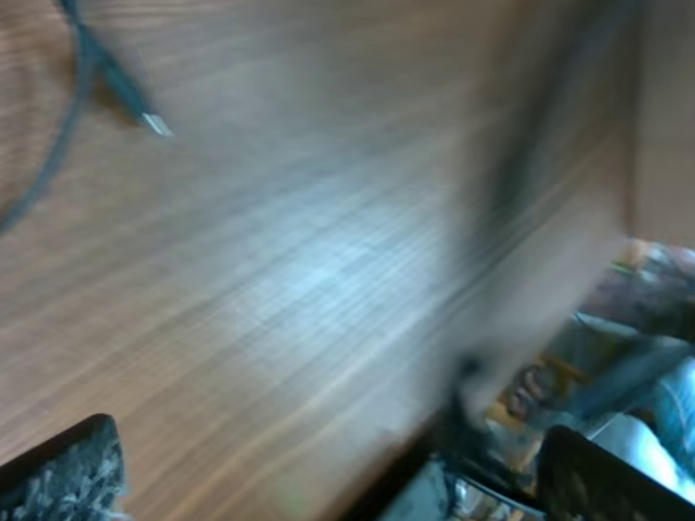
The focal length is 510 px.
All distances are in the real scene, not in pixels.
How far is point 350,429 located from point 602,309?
7.089 ft

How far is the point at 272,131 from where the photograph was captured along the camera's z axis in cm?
25.6

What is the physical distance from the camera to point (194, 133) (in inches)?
9.02

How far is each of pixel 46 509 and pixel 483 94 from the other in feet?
1.189

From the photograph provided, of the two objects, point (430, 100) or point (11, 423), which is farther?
point (430, 100)

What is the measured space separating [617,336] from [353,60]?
209.9 cm

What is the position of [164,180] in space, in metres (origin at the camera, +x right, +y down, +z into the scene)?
(-0.082, -0.036, 0.225)

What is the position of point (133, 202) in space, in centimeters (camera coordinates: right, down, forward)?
(-9.3, -2.5, 21.8)

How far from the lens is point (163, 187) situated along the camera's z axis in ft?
0.738

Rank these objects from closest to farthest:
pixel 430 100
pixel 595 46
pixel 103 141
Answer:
pixel 103 141 < pixel 430 100 < pixel 595 46

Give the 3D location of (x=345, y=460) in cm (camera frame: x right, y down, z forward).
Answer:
(-0.1, 14.5, 36.5)

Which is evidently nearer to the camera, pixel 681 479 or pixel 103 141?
pixel 103 141

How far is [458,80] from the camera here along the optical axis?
344 mm

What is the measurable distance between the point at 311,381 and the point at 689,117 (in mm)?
497

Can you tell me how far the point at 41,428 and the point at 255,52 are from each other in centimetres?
19.4

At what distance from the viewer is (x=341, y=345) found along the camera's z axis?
330 millimetres

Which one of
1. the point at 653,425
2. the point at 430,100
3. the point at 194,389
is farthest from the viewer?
the point at 653,425

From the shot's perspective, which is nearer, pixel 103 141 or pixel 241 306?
pixel 103 141

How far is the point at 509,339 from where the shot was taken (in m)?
0.489

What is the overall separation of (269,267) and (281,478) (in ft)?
0.475

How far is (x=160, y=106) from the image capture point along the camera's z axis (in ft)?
0.707

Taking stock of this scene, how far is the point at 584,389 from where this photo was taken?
5.410 feet

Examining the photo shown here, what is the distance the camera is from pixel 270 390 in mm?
298
